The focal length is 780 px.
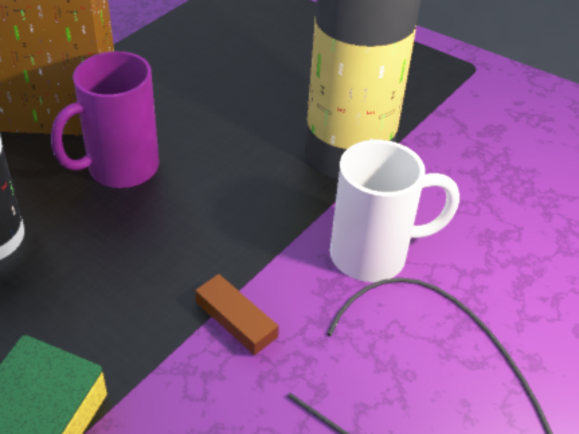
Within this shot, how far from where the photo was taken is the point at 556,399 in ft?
2.036

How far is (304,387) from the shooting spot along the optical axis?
0.612m

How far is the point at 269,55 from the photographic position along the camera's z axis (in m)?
0.923

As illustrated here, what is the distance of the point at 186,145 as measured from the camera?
0.802m

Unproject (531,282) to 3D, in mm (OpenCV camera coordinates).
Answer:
(203, 55, 699)

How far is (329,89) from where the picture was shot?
710 millimetres

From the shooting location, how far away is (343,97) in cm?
70.8

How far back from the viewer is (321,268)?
69.7 cm

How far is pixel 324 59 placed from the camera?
69.5 centimetres
